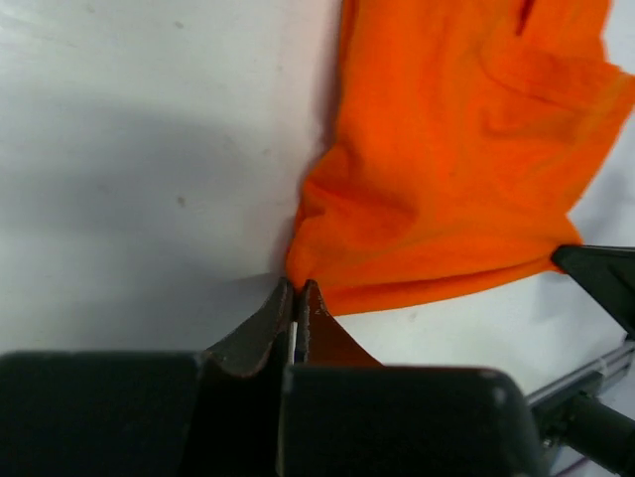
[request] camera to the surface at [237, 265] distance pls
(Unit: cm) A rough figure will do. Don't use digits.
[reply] fourteen centimetres
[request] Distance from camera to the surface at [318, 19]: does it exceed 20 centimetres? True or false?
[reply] false
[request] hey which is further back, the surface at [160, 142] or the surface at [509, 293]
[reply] the surface at [509, 293]
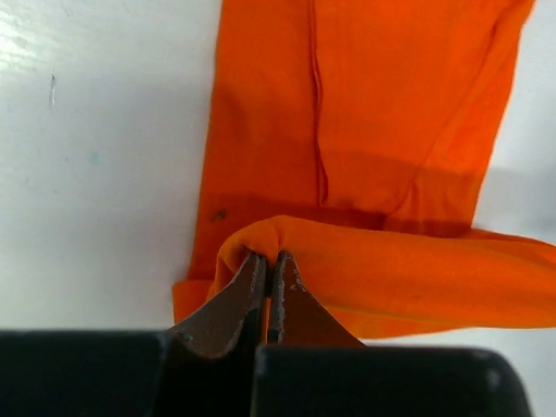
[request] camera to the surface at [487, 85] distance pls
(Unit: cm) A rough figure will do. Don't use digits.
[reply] twenty-nine centimetres
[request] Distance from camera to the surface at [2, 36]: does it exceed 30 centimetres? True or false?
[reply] false
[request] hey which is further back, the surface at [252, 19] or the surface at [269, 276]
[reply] the surface at [252, 19]
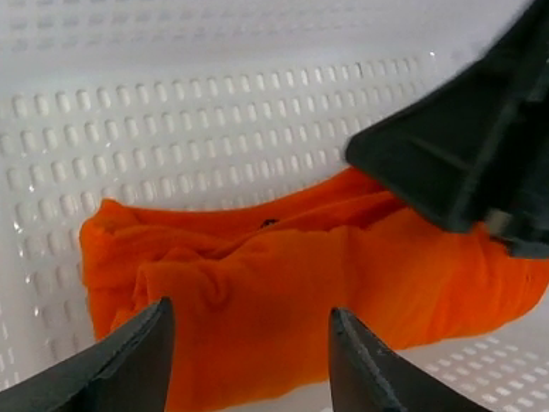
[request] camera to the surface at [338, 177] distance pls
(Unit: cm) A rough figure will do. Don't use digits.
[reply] thirty-one centimetres
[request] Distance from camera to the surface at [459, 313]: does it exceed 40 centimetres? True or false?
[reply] false
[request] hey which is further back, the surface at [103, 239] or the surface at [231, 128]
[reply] the surface at [231, 128]
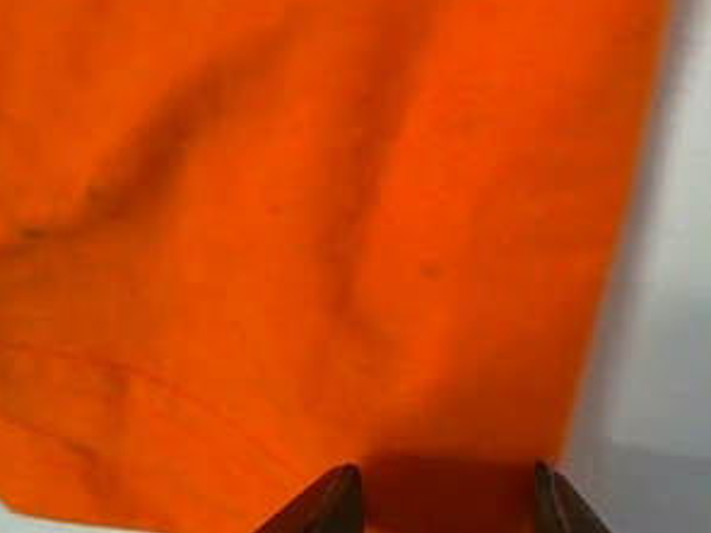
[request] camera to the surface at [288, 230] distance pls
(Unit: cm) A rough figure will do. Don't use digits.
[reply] fifteen centimetres
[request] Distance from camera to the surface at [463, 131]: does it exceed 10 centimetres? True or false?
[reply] true
